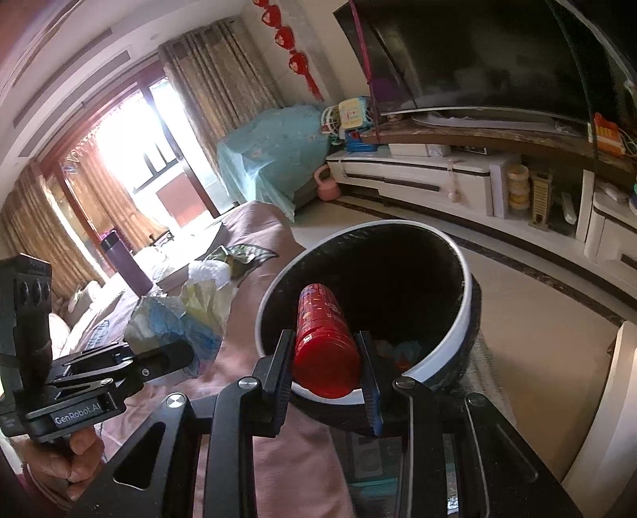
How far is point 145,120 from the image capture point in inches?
88.37

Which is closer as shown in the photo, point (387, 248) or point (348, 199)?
point (387, 248)

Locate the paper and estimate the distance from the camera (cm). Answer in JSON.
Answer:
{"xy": [179, 319], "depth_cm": 14.8}

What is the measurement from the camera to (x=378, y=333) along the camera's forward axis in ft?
1.110

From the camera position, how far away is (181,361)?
136mm

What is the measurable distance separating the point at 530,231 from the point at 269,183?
1.458m

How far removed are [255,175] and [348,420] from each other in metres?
1.630

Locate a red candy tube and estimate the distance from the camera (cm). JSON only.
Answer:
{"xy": [324, 338], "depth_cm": 9.6}

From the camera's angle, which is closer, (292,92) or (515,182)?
(515,182)

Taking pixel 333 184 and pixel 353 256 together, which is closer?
pixel 353 256

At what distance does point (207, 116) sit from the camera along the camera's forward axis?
72.45 inches

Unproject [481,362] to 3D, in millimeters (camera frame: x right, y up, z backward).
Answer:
(292, -164, -363)

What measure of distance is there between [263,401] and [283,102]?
2.764 m

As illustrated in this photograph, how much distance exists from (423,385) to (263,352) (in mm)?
150

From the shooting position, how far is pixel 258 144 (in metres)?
1.599

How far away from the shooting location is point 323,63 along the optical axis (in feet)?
4.175

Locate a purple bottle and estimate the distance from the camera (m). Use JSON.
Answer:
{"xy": [127, 263], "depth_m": 0.491}

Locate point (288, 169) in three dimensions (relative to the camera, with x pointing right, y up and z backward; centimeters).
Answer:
(-22.9, 70.1, -152.7)

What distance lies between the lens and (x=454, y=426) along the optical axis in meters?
0.062

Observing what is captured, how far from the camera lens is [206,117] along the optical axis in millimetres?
1835
